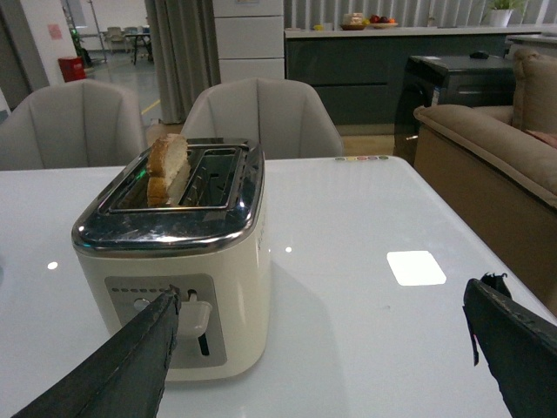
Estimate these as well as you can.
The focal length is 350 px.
- depth of the toaster at <174, 262>: 0.253 metres.
- deeper object, point <164, 335> vs the beige sofa at <496, 148>: The beige sofa at <496, 148>.
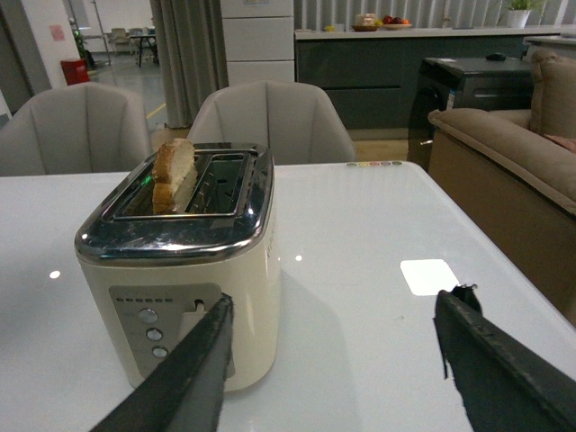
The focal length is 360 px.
- depth of the toaster at <181, 271>: 0.253 metres.
- deeper object, point <490, 132> vs point <101, 165>: Point <490, 132>.
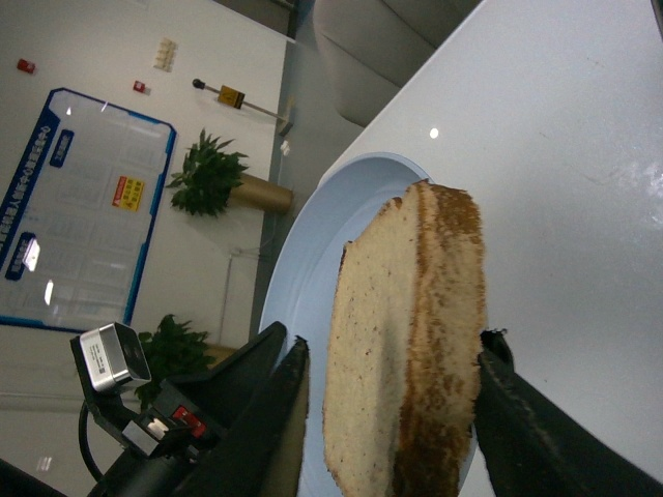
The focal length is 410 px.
- depth of the bread at <410, 342>: 0.089 metres.
- deeper object, the plate at <310, 269> vs point <622, 369>: Point <622, 369>.
